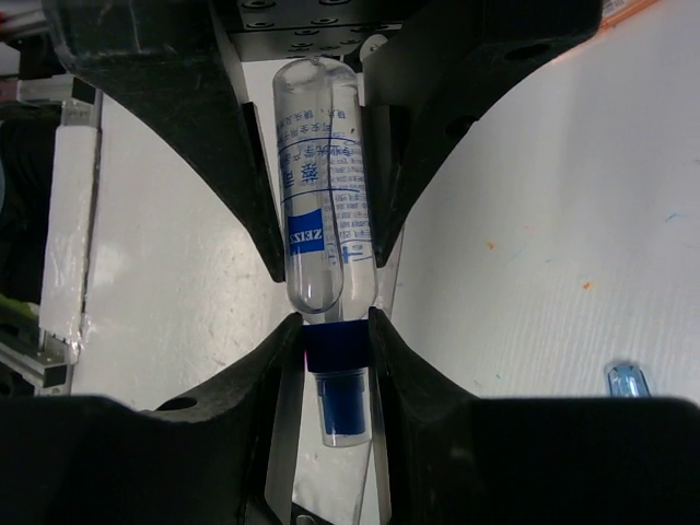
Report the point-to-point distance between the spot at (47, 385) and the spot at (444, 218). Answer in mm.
621 millimeters

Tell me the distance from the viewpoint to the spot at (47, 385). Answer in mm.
620 millimeters

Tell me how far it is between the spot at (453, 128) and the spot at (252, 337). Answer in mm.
388 millimeters

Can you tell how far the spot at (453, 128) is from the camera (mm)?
110 millimeters

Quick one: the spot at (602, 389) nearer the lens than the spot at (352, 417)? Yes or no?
no

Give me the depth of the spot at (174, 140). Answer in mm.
92 millimeters

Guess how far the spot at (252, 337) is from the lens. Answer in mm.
458 millimeters

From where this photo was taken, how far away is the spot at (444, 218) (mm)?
347 millimeters

